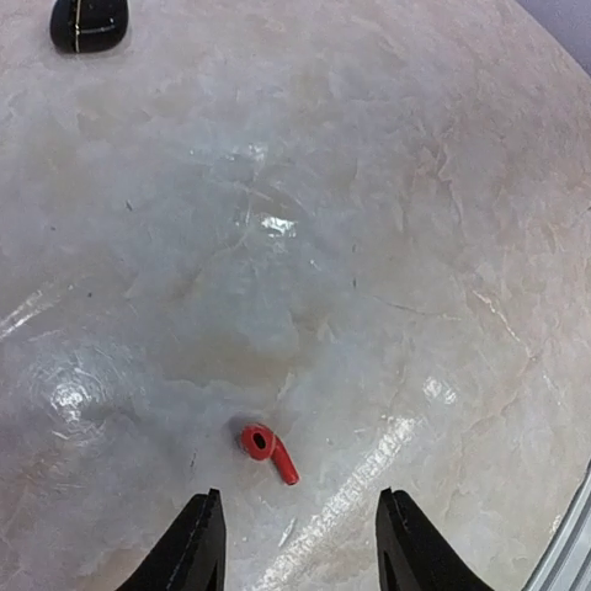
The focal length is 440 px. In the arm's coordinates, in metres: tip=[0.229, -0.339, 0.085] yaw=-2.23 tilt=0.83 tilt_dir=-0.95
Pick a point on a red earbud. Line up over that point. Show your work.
Red earbud: pixel (261, 443)
Where the gripper would land: (239, 480)
Offset right in the image ≈ 0.008 m
Offset up in the image ≈ 0.016 m
Image right, in the arm's axes = (cos(yaw), sin(yaw)) = (cos(-2.23), sin(-2.23)) = (-0.612, -0.790)
Image up, in the arm's axes = (-sin(yaw), cos(yaw)) = (0.790, -0.612)
Move = offset right · image right + offset up · image up = 0.008 · (-0.612, -0.790) + 0.016 · (0.790, -0.612) = (0.008, -0.016) m
New position = tip + move = (0.229, -0.339) + (0.008, -0.016) = (0.237, -0.355) m
Distance to move = √(0.008² + (-0.016)²) = 0.018 m
Already lined up (within 0.02 m)? 0.018 < 0.02, so yes
